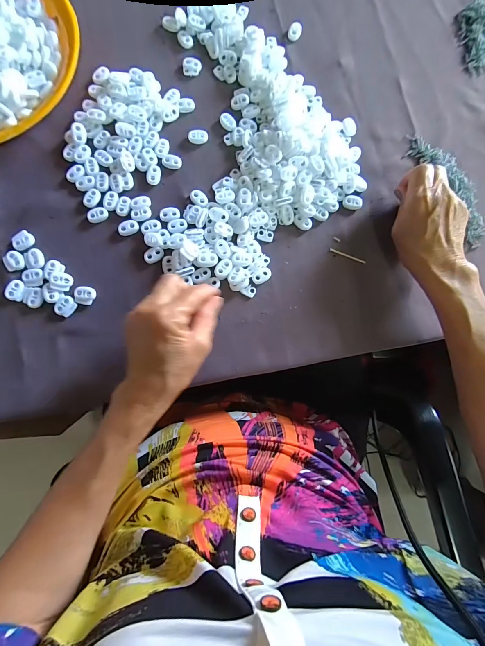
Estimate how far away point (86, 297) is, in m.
0.335
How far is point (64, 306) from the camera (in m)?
0.332
